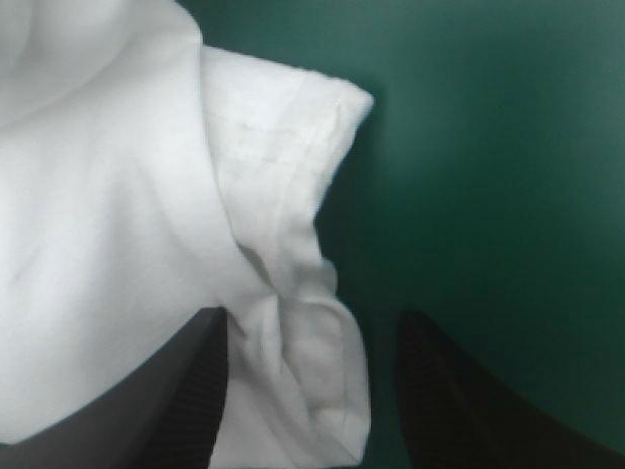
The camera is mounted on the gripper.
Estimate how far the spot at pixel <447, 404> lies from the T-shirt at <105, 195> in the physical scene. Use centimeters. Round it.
About 8 centimeters apart.
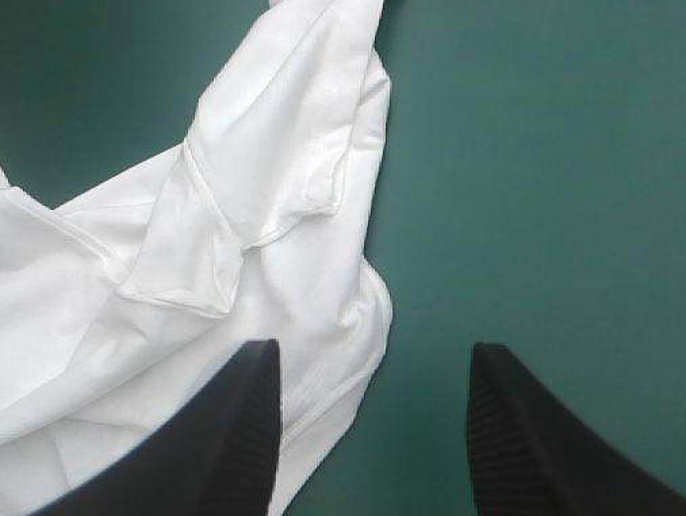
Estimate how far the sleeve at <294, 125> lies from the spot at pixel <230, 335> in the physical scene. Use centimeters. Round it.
About 12 centimeters apart.
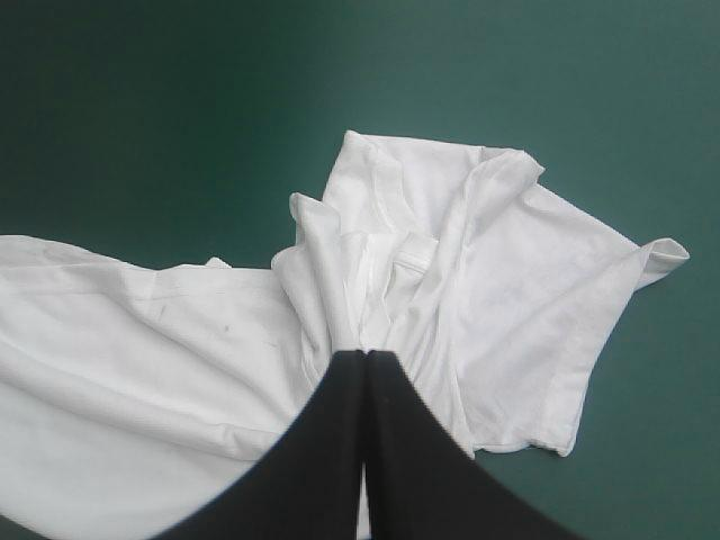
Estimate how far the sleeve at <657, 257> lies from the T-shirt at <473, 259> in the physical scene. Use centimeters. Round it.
About 13 centimeters apart.
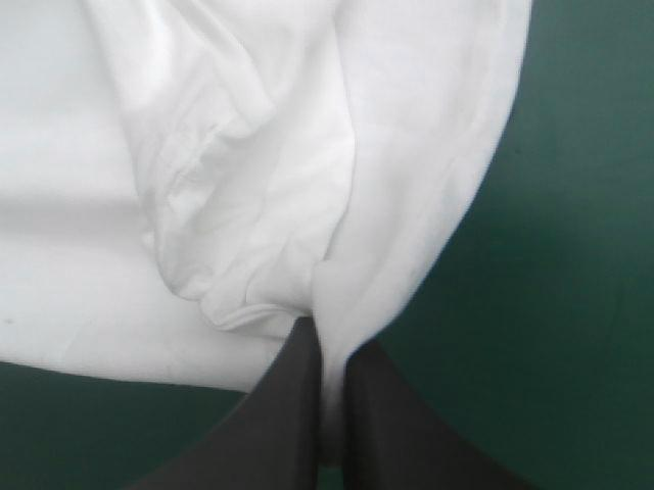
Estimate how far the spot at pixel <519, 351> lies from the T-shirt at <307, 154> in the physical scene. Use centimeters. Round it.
About 10 centimeters apart.
